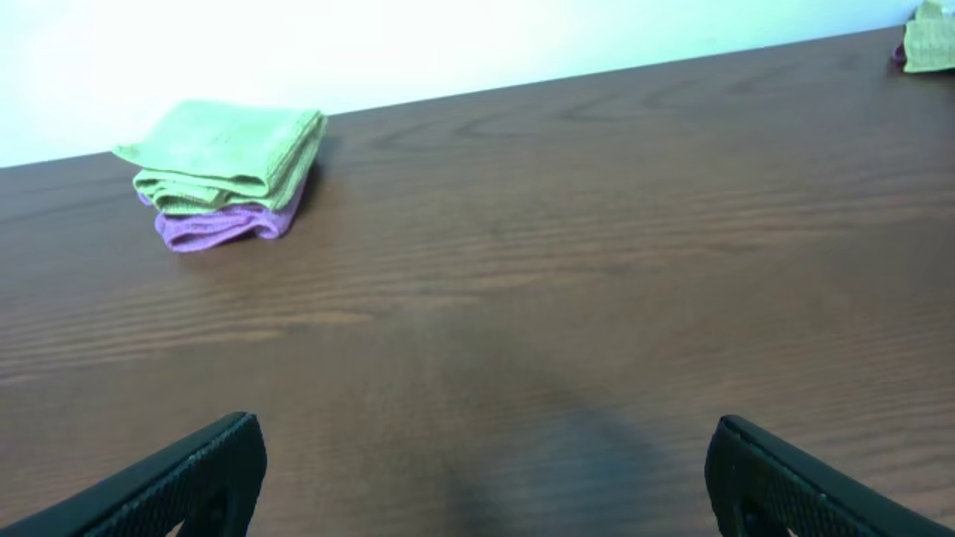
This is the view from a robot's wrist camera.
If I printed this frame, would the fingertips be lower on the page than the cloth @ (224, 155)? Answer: yes
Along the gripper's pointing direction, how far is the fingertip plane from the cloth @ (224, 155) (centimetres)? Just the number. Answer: 31.9
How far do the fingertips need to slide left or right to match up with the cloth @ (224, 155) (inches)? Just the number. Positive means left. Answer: 8.2
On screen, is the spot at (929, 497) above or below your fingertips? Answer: below
